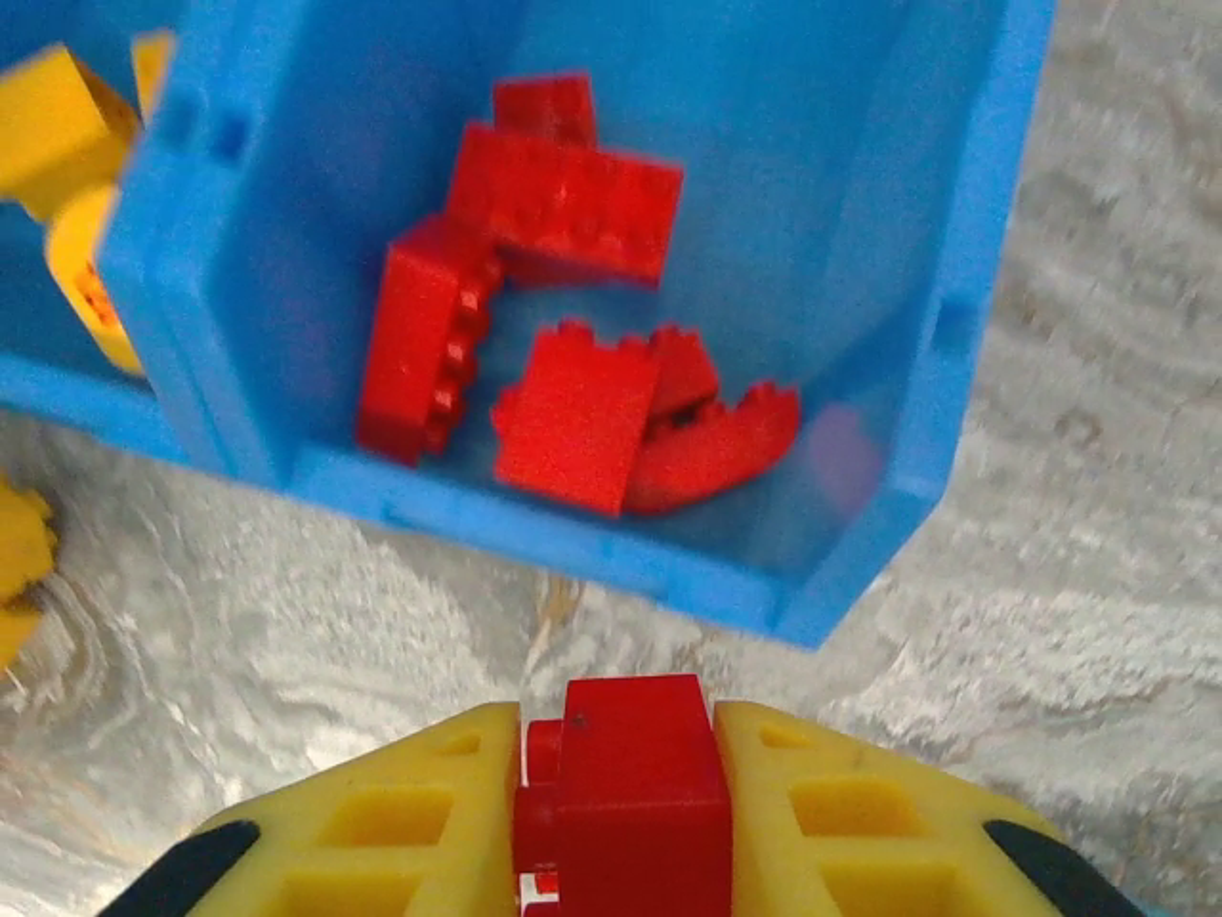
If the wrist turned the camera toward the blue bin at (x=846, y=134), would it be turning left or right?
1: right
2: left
1: right
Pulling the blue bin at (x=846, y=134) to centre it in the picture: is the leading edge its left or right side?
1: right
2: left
2: left
